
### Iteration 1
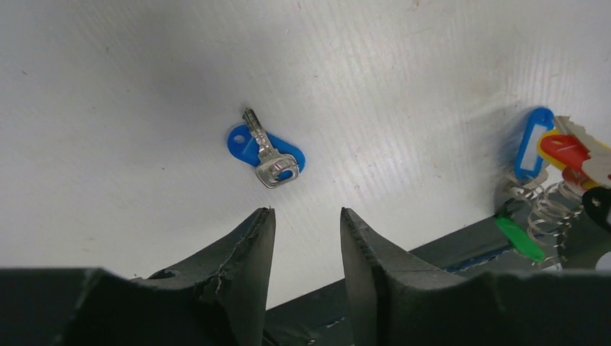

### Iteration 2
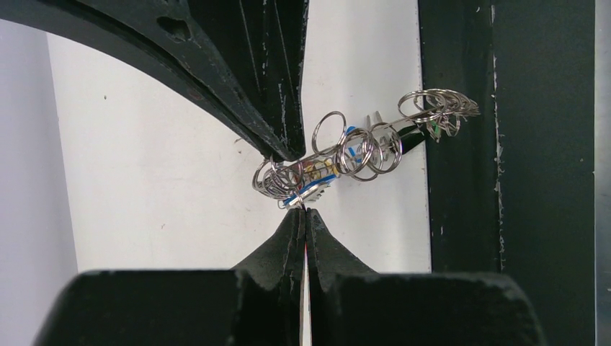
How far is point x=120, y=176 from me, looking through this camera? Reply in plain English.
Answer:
About 0.548 m.
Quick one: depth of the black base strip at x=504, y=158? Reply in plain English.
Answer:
Around 0.276 m.
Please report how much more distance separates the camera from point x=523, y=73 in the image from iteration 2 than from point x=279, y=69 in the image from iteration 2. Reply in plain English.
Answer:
0.130 m behind.
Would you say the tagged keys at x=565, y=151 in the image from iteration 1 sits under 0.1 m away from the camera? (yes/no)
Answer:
no
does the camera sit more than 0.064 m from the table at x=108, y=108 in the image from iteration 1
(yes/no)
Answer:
yes
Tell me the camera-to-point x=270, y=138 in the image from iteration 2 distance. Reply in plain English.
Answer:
It's roughly 0.131 m from the lens.
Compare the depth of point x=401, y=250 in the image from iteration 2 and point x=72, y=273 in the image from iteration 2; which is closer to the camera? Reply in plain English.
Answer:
Point x=401, y=250 in the image from iteration 2 sits closer.
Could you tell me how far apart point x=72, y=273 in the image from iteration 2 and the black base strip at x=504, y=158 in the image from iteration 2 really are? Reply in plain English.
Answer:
It comes to 0.804 m.
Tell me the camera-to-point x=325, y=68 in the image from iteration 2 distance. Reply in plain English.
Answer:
Roughly 0.346 m.
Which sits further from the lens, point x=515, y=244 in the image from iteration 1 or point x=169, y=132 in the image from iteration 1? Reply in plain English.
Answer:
Point x=515, y=244 in the image from iteration 1 is further away.
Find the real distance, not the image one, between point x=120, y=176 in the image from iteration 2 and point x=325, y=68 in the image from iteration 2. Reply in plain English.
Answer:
roughly 0.422 m
